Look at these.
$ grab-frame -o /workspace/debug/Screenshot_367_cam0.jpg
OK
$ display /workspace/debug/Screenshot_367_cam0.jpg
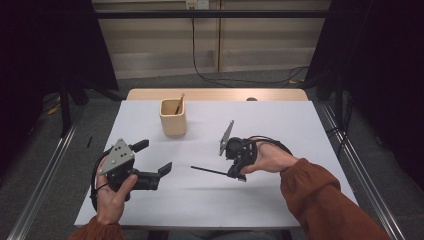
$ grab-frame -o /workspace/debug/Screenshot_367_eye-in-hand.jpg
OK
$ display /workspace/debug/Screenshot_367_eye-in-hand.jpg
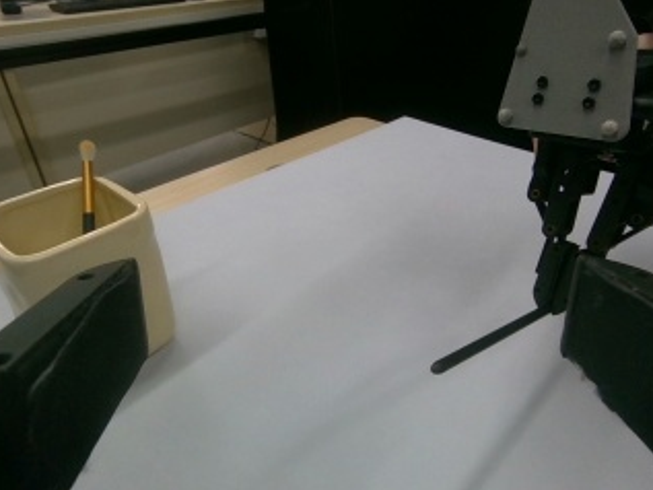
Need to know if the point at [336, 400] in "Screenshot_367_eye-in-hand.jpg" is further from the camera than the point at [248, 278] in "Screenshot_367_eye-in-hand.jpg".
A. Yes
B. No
B

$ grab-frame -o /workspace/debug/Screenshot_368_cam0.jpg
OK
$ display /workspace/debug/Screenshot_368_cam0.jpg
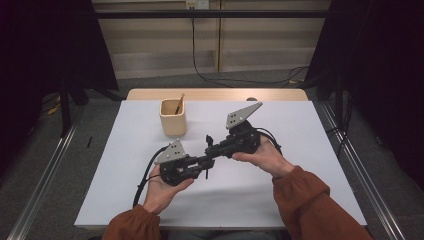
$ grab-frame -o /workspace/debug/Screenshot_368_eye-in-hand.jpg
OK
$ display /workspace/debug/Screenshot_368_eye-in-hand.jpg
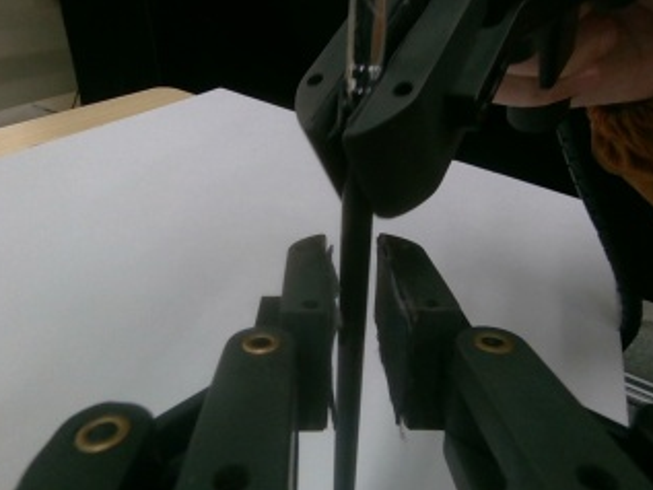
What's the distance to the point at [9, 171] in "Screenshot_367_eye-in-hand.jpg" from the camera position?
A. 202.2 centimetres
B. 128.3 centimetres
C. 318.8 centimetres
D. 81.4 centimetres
B

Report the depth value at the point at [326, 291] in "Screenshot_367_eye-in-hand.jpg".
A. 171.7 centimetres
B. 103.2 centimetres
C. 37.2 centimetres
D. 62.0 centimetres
C

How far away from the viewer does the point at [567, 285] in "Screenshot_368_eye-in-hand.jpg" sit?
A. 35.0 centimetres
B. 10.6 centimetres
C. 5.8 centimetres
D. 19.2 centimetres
A

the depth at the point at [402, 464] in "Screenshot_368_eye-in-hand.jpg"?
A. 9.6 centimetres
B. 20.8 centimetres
B

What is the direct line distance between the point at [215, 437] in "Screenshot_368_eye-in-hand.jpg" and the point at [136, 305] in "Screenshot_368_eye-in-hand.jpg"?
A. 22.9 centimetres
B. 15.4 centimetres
A

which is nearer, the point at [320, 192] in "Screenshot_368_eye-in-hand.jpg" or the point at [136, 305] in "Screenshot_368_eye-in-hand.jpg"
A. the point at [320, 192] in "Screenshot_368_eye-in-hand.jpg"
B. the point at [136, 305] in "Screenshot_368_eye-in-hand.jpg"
B

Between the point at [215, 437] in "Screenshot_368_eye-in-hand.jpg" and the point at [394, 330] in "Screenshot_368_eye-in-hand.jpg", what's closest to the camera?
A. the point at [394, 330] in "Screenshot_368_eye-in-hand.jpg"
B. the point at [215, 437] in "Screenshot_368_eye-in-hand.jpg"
B

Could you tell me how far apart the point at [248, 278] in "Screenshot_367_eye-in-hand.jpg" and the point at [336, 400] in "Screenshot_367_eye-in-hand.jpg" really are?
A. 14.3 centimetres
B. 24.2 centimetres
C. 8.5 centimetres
A

